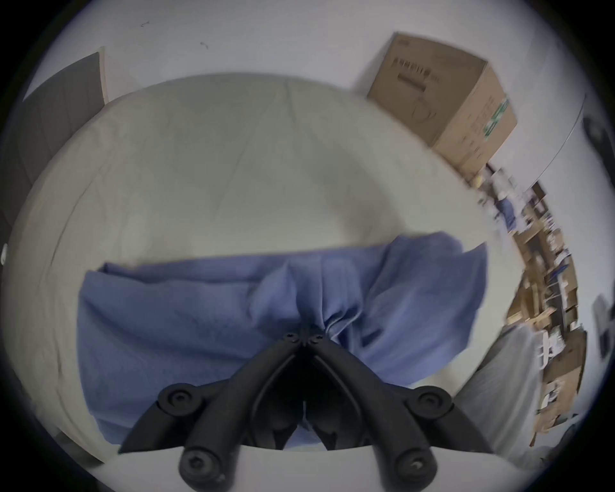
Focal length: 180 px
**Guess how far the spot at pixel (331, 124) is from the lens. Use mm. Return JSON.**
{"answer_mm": 313}

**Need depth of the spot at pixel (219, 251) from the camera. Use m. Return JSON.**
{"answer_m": 0.136}

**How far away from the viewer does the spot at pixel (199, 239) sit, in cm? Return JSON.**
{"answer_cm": 13.6}

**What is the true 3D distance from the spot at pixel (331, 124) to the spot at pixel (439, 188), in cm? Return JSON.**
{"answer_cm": 27.8}

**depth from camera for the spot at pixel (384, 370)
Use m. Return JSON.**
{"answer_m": 0.125}

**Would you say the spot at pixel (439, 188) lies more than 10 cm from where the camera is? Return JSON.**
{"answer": true}

